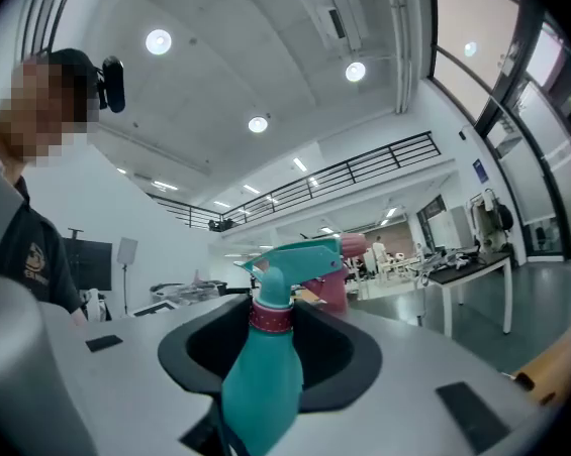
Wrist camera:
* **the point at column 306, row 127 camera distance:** 4175 millimeters
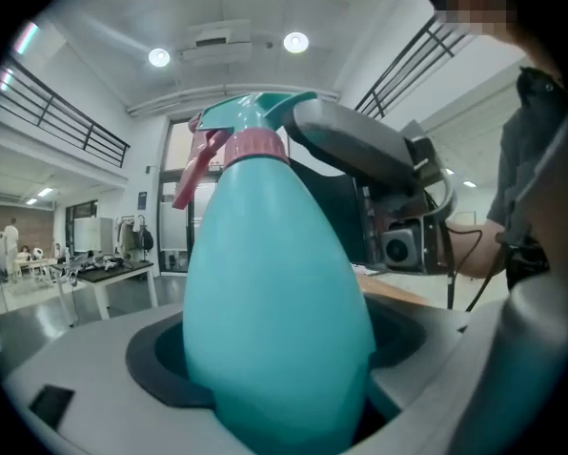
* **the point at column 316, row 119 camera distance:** 63 millimeters
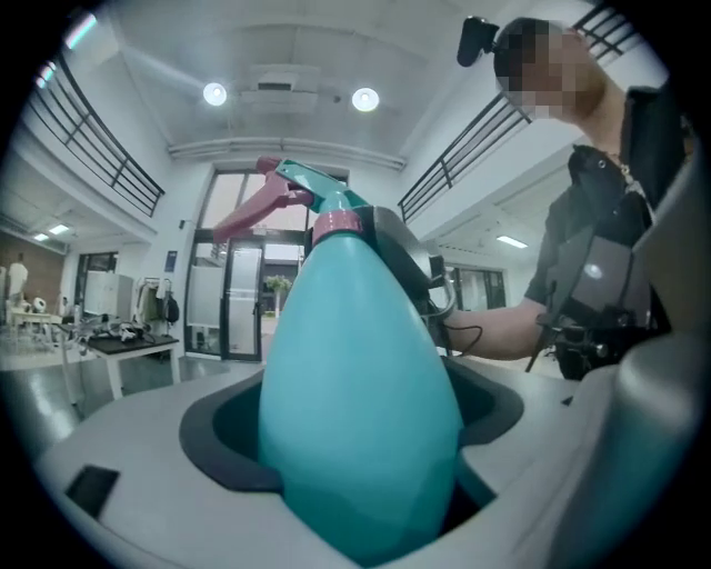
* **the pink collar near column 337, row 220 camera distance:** 98 millimeters
